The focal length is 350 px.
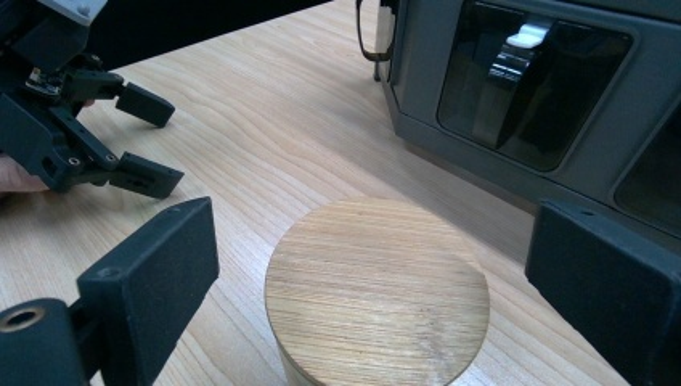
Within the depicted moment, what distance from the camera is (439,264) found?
0.109 meters

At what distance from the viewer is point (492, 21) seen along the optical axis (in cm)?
18.3

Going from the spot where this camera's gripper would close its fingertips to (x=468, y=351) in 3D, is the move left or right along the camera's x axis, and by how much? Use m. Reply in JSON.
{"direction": "right", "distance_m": 0.025}

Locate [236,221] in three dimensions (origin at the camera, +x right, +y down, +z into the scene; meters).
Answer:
(-0.069, 0.019, 0.235)

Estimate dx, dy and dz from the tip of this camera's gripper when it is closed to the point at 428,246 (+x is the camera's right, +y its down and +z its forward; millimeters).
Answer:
(20, 9, 1)

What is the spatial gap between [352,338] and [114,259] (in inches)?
2.36

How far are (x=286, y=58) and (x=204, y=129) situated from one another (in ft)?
0.514

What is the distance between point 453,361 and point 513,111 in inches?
6.18

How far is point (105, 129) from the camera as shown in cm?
30.7

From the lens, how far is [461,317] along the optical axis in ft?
0.317

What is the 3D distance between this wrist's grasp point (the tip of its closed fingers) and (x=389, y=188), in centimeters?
14.7

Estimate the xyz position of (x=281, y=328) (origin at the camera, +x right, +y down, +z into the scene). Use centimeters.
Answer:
(-1.6, 3.7, 9.5)

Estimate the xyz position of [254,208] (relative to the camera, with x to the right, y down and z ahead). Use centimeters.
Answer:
(-5.9, 1.0, 24.2)

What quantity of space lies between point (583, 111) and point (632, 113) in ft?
0.062

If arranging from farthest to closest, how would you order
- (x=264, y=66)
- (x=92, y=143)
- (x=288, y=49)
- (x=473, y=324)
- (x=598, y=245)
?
(x=288, y=49) > (x=264, y=66) > (x=92, y=143) > (x=473, y=324) > (x=598, y=245)

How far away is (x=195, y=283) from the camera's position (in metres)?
0.081

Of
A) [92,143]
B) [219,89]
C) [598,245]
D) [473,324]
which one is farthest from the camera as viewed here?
[219,89]

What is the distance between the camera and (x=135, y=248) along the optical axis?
2.57 inches

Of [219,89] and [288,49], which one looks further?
[288,49]

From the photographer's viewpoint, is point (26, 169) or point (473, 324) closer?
point (473, 324)

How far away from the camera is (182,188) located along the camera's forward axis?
0.256 metres

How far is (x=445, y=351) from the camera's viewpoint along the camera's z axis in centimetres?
9.0

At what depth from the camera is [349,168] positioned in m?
0.272

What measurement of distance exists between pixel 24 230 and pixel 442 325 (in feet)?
0.876

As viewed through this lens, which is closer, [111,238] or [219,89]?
[111,238]

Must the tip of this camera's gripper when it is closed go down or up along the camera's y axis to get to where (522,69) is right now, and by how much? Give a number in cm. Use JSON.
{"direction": "up", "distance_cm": 6.8}

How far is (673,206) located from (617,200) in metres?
0.021
